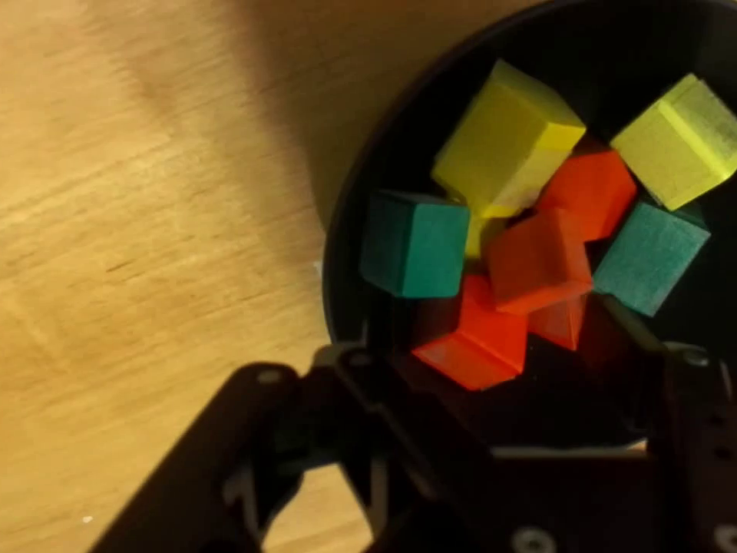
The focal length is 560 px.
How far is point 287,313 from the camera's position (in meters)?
0.254

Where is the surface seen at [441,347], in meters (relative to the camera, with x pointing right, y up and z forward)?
(0.028, -0.027, 0.209)

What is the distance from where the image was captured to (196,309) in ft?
0.817

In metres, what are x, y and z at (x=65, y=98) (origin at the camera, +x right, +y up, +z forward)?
(-0.106, 0.062, 0.204)

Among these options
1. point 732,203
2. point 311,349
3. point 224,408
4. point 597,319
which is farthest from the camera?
point 311,349

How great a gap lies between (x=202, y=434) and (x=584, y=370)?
192 mm

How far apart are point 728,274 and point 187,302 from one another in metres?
0.221

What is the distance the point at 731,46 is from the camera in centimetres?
16.0

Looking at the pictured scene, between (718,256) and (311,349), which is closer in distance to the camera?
(718,256)

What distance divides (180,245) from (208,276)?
17mm

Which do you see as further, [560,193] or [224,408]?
[560,193]

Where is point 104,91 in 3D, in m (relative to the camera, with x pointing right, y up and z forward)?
(-0.093, 0.065, 0.203)

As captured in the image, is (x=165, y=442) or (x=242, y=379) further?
(x=165, y=442)

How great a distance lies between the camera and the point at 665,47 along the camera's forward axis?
0.574 ft

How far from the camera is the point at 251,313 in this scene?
0.828 feet

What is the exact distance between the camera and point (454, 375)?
222mm

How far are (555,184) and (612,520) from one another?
141mm

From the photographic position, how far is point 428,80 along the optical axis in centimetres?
14.6

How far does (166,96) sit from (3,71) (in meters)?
0.052

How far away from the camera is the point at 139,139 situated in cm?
21.2

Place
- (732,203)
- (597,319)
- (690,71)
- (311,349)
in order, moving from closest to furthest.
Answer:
(597,319), (690,71), (732,203), (311,349)

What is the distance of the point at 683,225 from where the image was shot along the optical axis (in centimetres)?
19.5

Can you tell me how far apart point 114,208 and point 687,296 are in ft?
0.763
